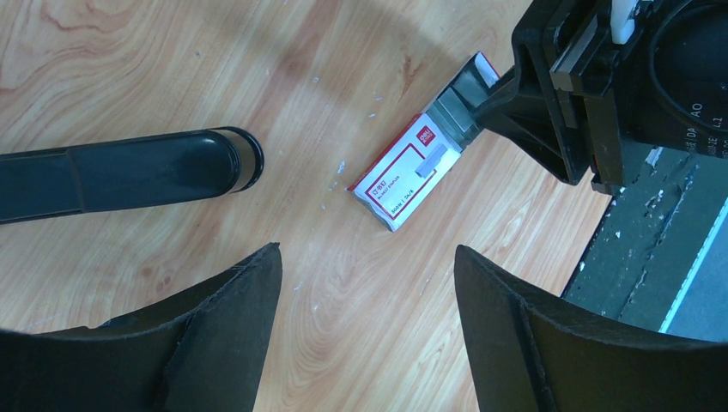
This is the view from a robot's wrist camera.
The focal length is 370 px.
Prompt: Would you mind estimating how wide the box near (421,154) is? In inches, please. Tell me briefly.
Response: Measured across, the box near (421,154) comes to 1.6 inches.

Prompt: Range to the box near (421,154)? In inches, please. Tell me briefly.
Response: Looking through the camera, the box near (421,154) is about 9.2 inches away.

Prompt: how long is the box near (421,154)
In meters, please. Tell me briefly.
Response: The span of the box near (421,154) along its longest direction is 0.123 meters.

